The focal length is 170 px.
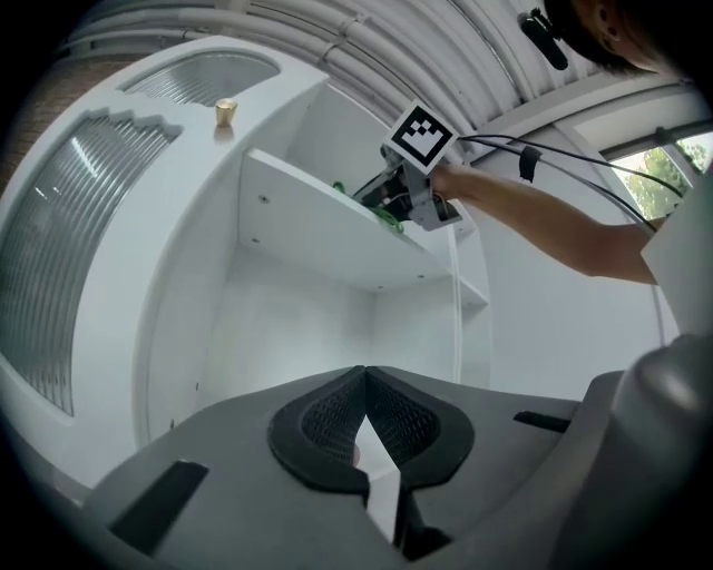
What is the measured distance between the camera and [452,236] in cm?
37.7

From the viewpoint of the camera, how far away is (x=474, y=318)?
0.505m

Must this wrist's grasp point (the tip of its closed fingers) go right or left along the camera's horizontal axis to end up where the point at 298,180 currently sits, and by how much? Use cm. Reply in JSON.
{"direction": "left", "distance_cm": 7.3}

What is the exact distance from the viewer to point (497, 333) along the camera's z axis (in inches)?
27.09

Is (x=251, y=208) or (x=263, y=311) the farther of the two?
(x=263, y=311)

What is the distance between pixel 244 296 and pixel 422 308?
38.3 cm

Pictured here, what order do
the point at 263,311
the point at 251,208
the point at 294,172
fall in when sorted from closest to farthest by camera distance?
the point at 294,172, the point at 251,208, the point at 263,311

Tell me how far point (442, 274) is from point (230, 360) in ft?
1.521

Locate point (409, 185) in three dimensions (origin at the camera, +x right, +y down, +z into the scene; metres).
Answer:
(0.060, -0.118, 0.181)

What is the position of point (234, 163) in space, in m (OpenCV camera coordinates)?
(-0.116, -0.113, 0.116)

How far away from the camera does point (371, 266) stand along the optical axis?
34.1 cm

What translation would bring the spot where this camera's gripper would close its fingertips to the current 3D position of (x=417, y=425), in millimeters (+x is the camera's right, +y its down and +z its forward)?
(18, 11, -49)

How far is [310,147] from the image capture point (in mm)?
380

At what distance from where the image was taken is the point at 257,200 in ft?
0.612

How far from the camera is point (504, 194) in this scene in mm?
163

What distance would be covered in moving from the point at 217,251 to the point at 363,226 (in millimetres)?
198

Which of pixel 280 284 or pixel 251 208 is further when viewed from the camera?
pixel 280 284

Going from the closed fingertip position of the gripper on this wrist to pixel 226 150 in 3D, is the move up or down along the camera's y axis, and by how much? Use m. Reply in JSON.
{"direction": "up", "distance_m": 0.164}

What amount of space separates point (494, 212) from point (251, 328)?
1.511 feet

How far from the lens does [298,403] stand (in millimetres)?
62

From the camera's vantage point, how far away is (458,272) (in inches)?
13.77

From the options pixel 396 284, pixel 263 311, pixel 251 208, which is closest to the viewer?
pixel 251 208

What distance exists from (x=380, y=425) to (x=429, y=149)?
244 mm

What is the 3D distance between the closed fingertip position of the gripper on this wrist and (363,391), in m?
0.021

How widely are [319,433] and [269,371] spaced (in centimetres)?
31.3

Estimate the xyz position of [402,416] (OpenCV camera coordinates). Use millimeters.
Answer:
(22, 66, 70)

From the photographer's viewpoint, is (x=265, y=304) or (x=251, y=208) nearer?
(x=251, y=208)
